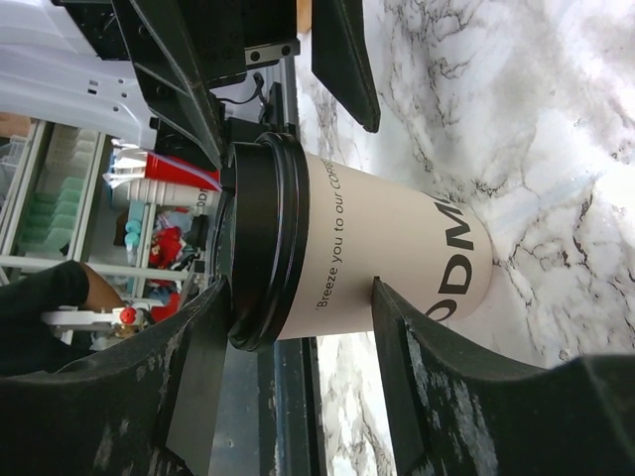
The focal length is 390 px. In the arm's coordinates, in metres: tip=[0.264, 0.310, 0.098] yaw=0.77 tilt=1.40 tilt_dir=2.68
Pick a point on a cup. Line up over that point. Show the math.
Cup: pixel (310, 227)
Going straight down, the gripper lands at: (457, 304)
Offset right in the picture: about 0.022 m (measured parallel to the ground, though from here the point appears left of the landing spot)
Offset up in the picture: about 0.017 m
Picture right, in the arm's axes = (cos(yaw), sin(yaw)) = (cos(0.77), sin(0.77)) = (0.718, 0.696)
Picture up, in the arm's axes = (-sin(yaw), cos(yaw)) = (-0.696, 0.718)
Move = offset right * picture right + offset up * picture up = 0.022 * (0.718, 0.696) + 0.017 * (-0.696, 0.718) = (0.004, 0.028) m
Target = tip + move = (0.264, 0.310) + (0.004, 0.028) = (0.268, 0.338) m
Length of the move = sqrt(0.004^2 + 0.028^2) = 0.028 m
Lined up already (within 0.02 m)? 0.028 >= 0.02, so no
